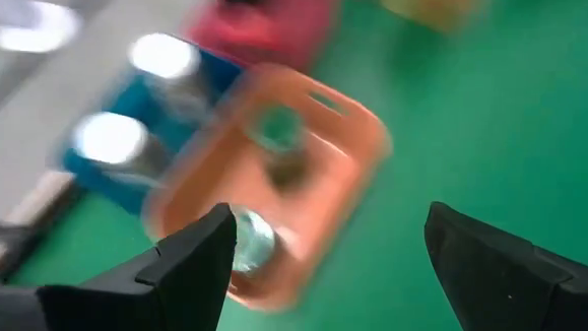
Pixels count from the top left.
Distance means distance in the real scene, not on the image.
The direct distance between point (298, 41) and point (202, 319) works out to 0.359 m.
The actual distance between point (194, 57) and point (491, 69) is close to 0.370 m.
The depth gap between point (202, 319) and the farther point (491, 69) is 0.343 m.
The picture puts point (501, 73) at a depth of 0.419 m.
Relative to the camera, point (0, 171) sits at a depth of 0.404 m.
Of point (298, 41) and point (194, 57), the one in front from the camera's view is point (194, 57).
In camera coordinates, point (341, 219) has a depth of 0.359 m.
